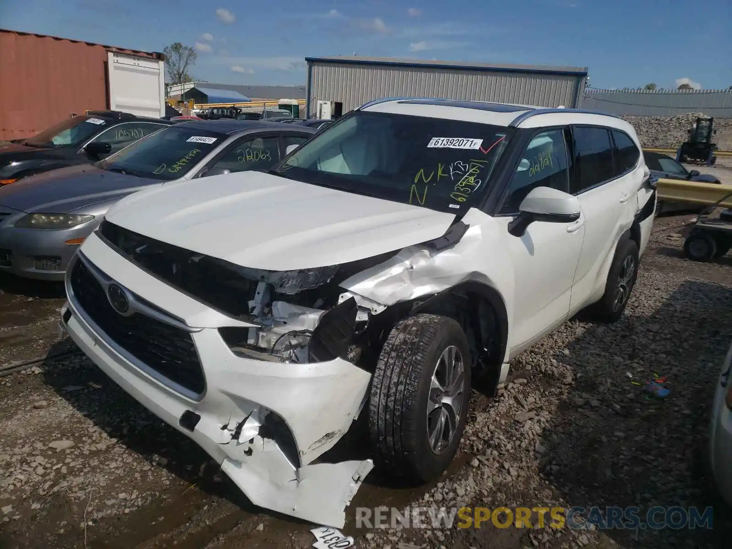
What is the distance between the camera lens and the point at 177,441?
3105 millimetres

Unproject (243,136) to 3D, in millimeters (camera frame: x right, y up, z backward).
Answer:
(-1256, 1415, -5816)

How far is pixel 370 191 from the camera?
3.43 meters

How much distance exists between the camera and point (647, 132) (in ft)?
122

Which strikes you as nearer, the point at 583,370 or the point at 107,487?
the point at 107,487

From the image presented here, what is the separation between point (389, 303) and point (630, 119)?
141 ft

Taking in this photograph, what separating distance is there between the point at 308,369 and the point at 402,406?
1.68 ft

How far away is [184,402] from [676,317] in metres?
5.03

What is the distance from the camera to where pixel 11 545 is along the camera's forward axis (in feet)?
7.70

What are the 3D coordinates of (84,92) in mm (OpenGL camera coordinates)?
(-6961, 4514, -14086)

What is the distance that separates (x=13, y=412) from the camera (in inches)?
129

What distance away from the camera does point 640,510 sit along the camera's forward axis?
285cm

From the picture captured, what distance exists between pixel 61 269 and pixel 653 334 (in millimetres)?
5254

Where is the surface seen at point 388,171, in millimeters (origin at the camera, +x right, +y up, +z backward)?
(139, 642, -3559)

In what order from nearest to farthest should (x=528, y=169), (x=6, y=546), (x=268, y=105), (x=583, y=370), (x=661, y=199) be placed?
(x=6, y=546), (x=528, y=169), (x=583, y=370), (x=661, y=199), (x=268, y=105)

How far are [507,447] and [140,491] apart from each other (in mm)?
1977

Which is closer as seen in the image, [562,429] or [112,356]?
[112,356]

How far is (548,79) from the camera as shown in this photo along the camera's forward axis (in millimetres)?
26844

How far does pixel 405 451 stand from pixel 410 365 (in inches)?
15.7

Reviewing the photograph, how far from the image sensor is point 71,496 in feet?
8.70

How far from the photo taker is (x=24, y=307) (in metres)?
4.89

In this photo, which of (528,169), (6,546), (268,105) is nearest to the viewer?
(6,546)

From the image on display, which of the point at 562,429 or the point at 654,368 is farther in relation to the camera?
the point at 654,368
